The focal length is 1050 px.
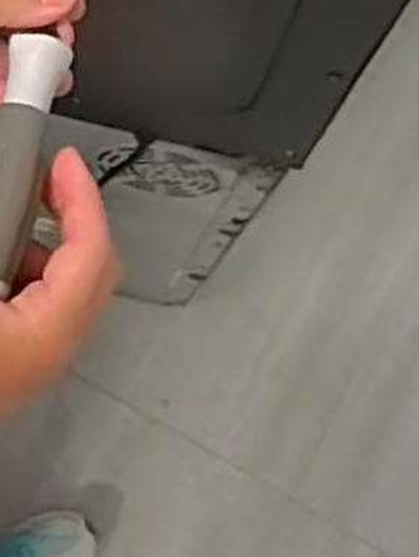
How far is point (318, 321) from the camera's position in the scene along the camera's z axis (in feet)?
5.083

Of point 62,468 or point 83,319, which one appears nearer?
point 83,319

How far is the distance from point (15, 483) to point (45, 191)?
1.049 metres

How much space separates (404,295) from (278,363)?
0.208 metres

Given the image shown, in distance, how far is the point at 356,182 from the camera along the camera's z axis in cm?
161.5

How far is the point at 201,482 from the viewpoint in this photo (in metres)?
1.429

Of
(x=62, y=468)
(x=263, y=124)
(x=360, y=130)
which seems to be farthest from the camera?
(x=360, y=130)

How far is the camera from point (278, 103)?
0.656m

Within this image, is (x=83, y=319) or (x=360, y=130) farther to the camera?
(x=360, y=130)

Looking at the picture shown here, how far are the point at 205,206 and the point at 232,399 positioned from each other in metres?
0.624

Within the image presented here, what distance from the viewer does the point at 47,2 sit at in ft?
1.403

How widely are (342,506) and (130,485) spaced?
284mm

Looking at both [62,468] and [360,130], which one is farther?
[360,130]

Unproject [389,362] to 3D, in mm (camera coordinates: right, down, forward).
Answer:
(251, 114, 1516)

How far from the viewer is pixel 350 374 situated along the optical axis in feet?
4.978

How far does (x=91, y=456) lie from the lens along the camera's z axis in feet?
4.705

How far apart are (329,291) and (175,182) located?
742 mm

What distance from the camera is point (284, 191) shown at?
162.0 centimetres

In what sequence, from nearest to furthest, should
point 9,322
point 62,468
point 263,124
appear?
1. point 9,322
2. point 263,124
3. point 62,468

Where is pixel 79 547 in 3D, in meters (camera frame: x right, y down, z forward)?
(-0.162, 0.326, 1.334)

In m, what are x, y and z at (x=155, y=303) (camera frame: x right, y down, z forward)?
(-0.076, 0.034, 1.497)

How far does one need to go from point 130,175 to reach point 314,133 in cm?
21.5

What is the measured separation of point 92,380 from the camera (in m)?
1.480
